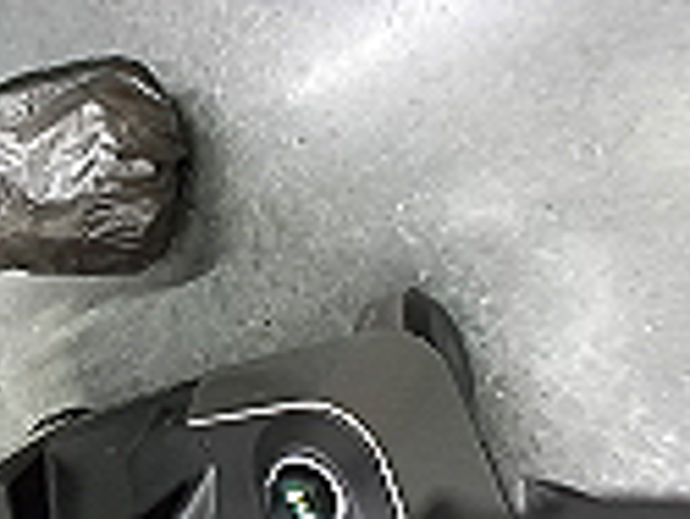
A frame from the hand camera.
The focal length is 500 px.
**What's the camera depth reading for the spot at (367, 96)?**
around 552 millimeters

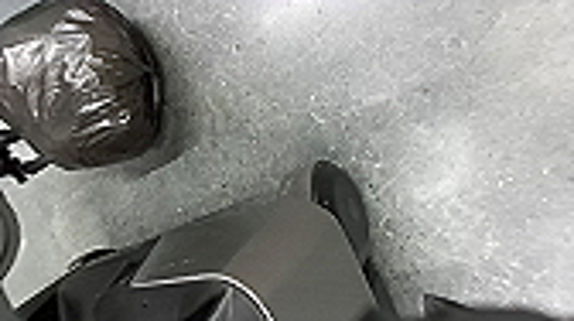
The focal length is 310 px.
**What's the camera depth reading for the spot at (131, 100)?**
around 462 millimeters

